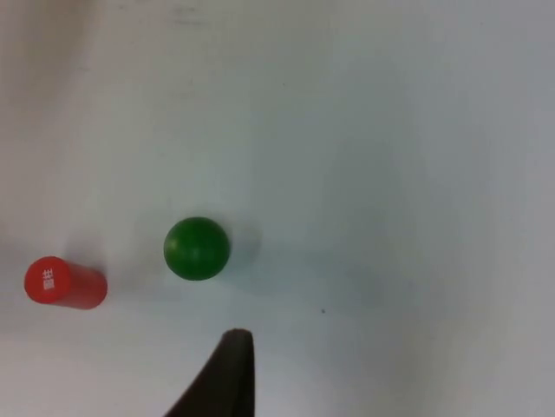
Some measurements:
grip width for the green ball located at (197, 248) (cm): 4.4
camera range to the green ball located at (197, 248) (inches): 13.5
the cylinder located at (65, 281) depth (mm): 319
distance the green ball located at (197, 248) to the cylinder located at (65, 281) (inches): 3.2
